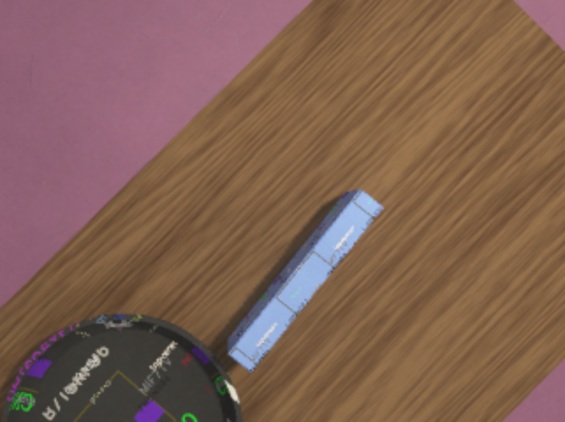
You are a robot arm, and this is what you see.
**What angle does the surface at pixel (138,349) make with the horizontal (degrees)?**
0 degrees

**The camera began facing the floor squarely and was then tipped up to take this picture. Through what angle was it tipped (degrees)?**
4 degrees

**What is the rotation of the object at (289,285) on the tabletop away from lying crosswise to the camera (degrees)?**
51 degrees

